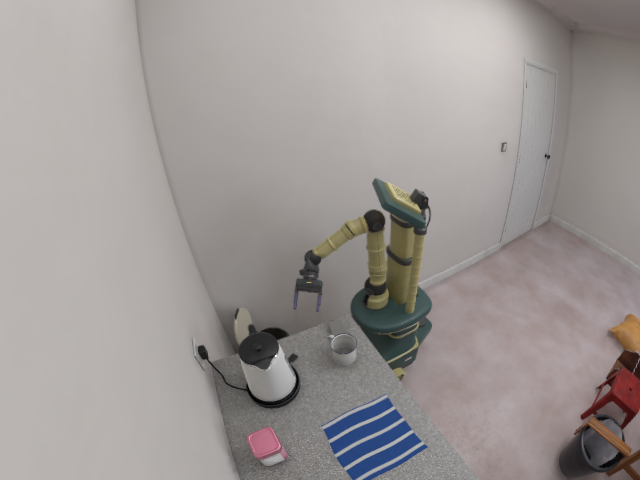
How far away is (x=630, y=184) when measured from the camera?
1.85 meters

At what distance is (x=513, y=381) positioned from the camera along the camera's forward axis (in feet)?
4.83

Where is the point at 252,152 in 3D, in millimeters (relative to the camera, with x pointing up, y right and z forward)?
(424, -327, 1307)

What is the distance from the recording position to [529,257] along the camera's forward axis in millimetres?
2569

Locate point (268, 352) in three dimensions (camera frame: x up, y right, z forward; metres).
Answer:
(-0.306, -0.140, 0.724)

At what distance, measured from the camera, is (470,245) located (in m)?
2.46

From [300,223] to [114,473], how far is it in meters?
1.47

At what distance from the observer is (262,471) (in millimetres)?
598

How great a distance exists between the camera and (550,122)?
2269 mm

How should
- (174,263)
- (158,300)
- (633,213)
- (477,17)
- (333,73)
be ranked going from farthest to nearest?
(633,213) → (477,17) → (333,73) → (174,263) → (158,300)

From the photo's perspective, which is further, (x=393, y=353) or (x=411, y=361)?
(x=411, y=361)

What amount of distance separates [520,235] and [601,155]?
5.175 ft

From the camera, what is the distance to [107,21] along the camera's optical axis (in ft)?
1.46

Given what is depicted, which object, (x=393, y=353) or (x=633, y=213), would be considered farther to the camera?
(x=633, y=213)

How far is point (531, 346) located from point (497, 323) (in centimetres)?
36.1

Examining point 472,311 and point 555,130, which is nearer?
point 472,311

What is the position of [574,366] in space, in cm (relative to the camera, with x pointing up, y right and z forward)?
(-96.4, 193.9, 139.0)

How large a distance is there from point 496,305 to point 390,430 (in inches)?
76.46

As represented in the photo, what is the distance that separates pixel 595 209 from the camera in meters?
2.42

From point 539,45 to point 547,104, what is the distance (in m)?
0.67

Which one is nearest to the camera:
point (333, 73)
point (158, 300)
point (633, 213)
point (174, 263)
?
point (158, 300)

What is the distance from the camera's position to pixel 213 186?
4.275 feet

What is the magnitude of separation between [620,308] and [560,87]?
2516 millimetres
